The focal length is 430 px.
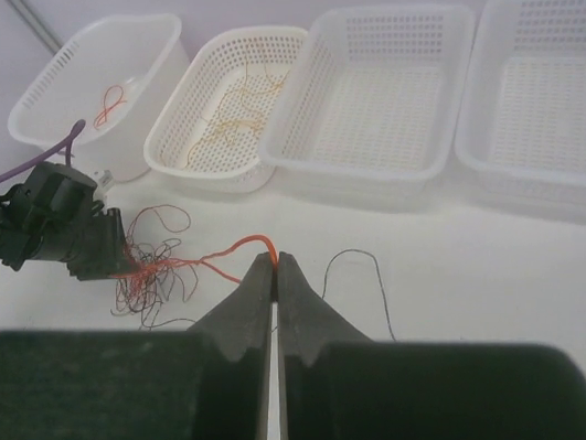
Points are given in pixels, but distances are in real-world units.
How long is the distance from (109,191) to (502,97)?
2.340 ft

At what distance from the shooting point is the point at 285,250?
0.649 metres

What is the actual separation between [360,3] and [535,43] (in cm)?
29.2

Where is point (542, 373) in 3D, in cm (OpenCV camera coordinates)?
(1.9, 1.2, 3.3)

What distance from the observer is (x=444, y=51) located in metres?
0.733

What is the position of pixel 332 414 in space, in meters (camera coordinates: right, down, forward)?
(0.003, 0.014, 0.032)

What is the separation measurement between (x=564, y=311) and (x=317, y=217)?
13.29 inches

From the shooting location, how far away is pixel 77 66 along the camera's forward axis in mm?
891

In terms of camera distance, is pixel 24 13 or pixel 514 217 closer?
pixel 514 217

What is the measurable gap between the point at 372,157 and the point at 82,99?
2.135 ft

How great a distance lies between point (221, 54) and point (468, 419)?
91.2cm

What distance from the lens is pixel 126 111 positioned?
0.691m

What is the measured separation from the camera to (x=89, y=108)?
3.072ft

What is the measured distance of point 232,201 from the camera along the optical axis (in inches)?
28.58

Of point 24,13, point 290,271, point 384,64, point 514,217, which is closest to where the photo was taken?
point 290,271

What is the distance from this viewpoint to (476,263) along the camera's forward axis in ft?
1.863

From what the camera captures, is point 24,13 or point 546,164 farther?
point 24,13

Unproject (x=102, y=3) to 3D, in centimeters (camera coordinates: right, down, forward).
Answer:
(-39.7, -44.9, 86.5)

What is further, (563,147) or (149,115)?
(149,115)

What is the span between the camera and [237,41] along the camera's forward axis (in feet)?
2.791

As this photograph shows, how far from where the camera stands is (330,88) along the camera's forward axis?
78.1 cm

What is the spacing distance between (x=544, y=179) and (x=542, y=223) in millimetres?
104

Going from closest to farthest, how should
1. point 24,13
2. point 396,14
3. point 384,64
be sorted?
point 396,14 → point 384,64 → point 24,13
